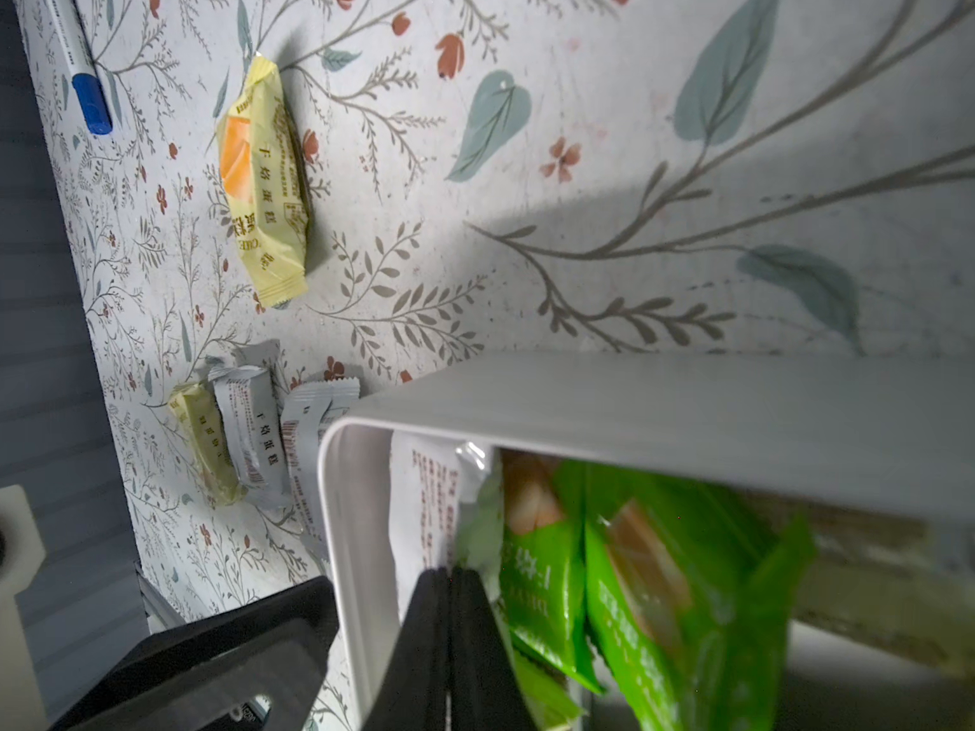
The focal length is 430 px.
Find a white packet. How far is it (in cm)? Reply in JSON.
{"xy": [444, 500], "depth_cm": 9.4}
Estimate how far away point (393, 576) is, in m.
0.130
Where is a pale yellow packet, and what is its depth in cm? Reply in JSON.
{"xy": [258, 161], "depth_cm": 17.3}
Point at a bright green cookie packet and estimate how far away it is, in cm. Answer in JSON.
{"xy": [691, 571], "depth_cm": 6.8}
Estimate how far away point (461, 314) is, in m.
0.148
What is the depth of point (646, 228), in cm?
10.7
